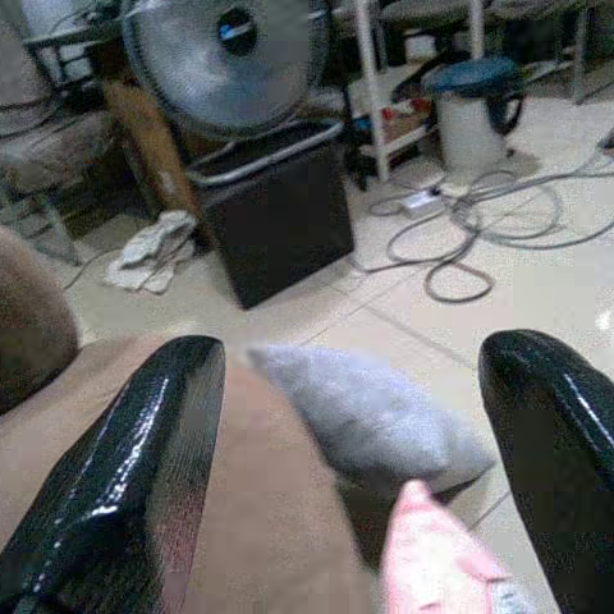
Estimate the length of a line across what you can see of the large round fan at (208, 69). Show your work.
Physical span ≈ 43.7 cm
Edge pixels: (134, 69), (321, 69)
Span in pixels = 321 − 134 = 187 px
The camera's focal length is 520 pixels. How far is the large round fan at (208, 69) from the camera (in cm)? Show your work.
Distance = focal length × physical span ÷ span in pixels = 520 × 43.7 ÷ 187 = 121.5 cm
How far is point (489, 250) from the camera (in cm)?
131.1
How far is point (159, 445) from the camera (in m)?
0.066
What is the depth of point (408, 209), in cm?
153.5
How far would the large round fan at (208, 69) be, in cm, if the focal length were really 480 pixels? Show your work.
Distance = focal length × physical span ÷ span in pixels = 480 × 43.7 ÷ 187 = 112.2 cm
